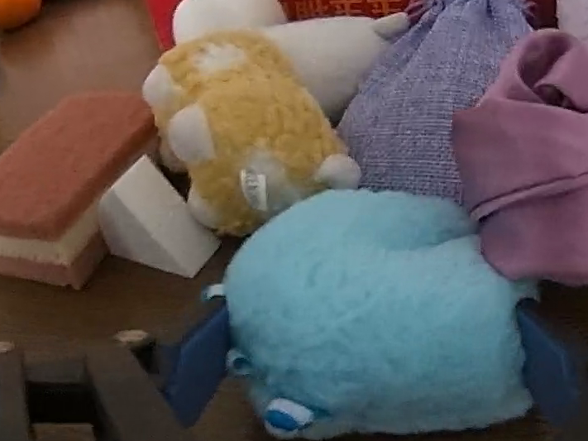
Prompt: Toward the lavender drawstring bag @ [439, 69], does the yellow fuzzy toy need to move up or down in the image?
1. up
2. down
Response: 1

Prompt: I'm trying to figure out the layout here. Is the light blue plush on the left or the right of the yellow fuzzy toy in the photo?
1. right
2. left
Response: 1

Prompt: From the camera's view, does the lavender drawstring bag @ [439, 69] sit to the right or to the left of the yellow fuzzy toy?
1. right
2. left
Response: 1

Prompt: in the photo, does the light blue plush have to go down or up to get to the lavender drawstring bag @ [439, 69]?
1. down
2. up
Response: 2

